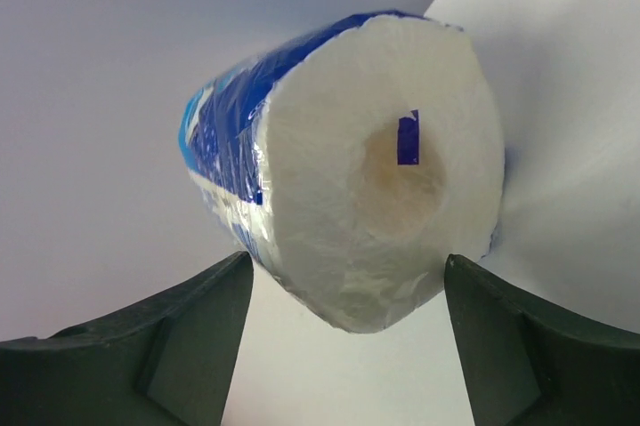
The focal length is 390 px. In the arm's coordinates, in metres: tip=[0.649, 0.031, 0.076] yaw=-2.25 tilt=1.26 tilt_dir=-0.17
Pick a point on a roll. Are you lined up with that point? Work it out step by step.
Roll: at (341, 135)
Spot straight below the gripper: (453, 259)
Gap right in the picture ≈ 0.032 m, after correcting for the viewing angle (in raw pixels, the point is left of the landing spot)
Gap up in the picture ≈ 0.036 m
Picture right, in the arm's axes = (cos(yaw), sin(yaw)) = (cos(-2.25), sin(-2.25)) = (-0.628, -0.778)
Picture up, in the arm's axes = (-sin(yaw), cos(yaw)) = (0.778, -0.628)
Move = gap right × picture right + gap up × picture up = 0.032 × (-0.628, -0.778) + 0.036 × (0.778, -0.628) = (0.008, -0.048) m
Target = tip + move = (0.649, 0.031) + (0.008, -0.048) = (0.657, -0.017) m
Distance to move = √(0.008² + (-0.048)²) = 0.049 m
Lined up (within 0.02 m)? 0.049 ≥ 0.02, so no
